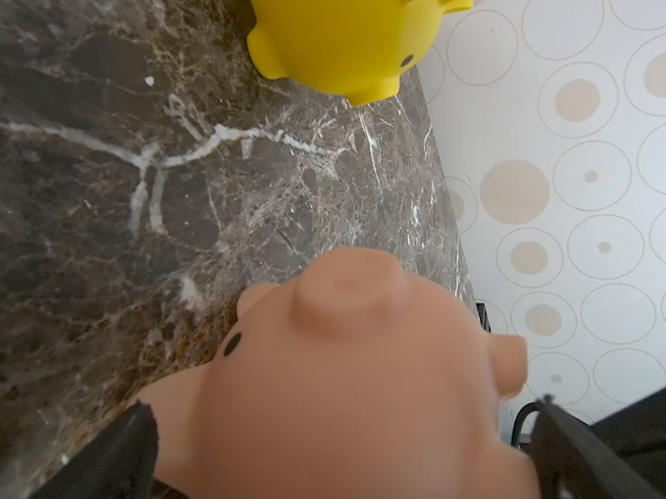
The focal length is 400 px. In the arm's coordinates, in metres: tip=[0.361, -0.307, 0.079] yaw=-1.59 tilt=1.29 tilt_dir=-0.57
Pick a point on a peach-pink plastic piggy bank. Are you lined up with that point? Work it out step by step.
Peach-pink plastic piggy bank: at (333, 444)
Spot straight below the gripper: (341, 424)
Offset right in the picture: about -0.009 m
Offset up in the picture: about -0.004 m
Picture right, in the arm's axes = (cos(yaw), sin(yaw)) = (cos(-1.59), sin(-1.59)) = (-0.019, -1.000)
Picture up, in the arm's axes = (-sin(yaw), cos(yaw)) = (1.000, -0.019)
Move = offset right * picture right + offset up * picture up = -0.009 * (-0.019, -1.000) + (-0.004) * (1.000, -0.019) = (-0.004, 0.009) m
Goal = tip + move = (0.361, -0.307) + (-0.004, 0.009) = (0.357, -0.298) m
Distance to move = sqrt((-0.004)^2 + 0.009^2) = 0.010 m
Lined up (within 0.02 m)? 0.010 < 0.02, so yes
